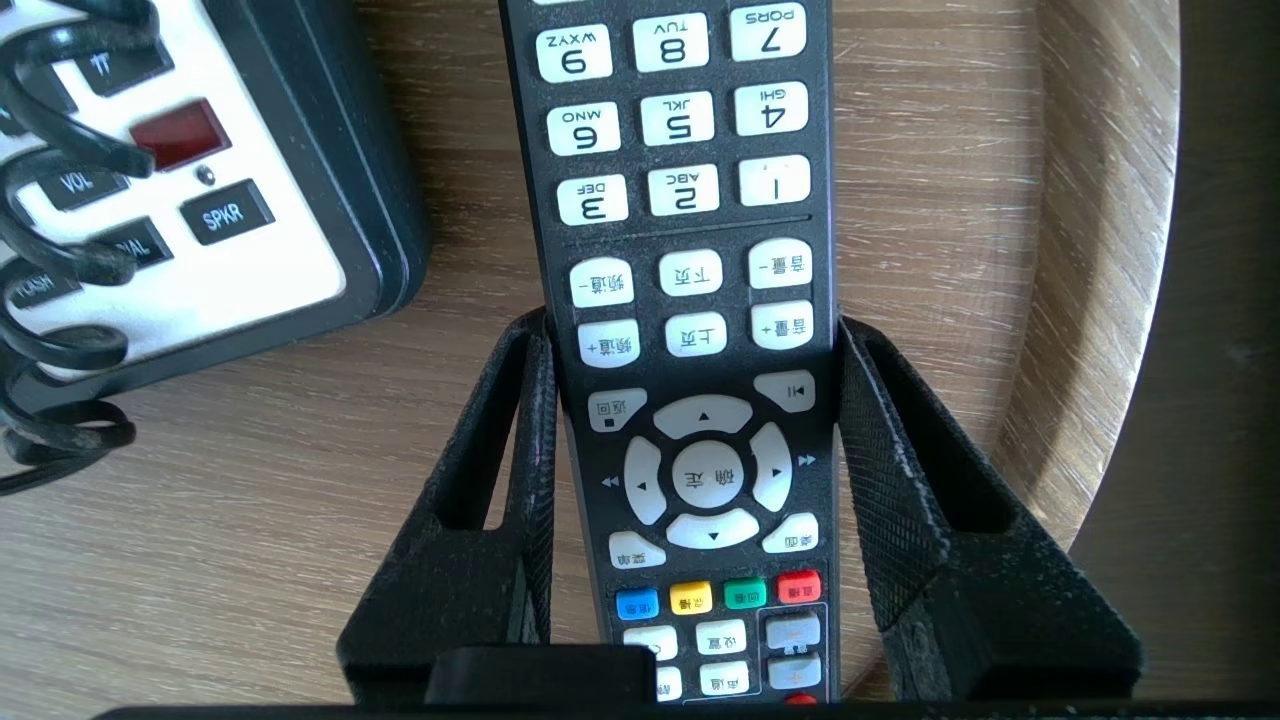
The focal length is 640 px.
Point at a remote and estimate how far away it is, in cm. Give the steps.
Pixel: (691, 199)
Endpoints: (557, 354), (832, 347)
Span in pixels = √((832 - 557)² + (354 - 347)²) = 275 px
Physical span ≈ 5.3 cm
Distance = focal length · physical span / span in pixels = 640 · 5.3 / 275 = 12.3 cm
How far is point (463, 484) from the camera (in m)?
0.10
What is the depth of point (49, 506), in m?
0.20
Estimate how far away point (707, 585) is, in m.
0.14
